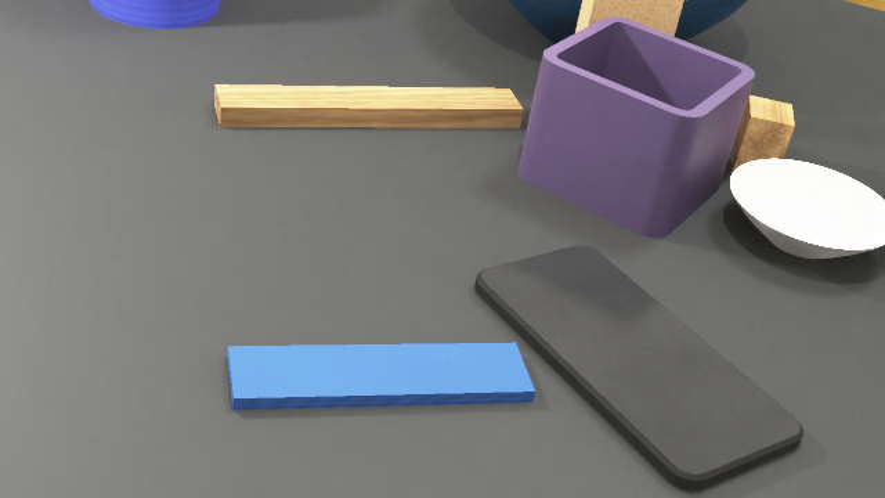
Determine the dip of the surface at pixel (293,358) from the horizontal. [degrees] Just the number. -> 0
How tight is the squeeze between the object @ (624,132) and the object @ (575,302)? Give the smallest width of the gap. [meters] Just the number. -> 0.042
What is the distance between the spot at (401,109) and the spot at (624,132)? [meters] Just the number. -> 0.138
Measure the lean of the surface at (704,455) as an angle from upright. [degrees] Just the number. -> 90
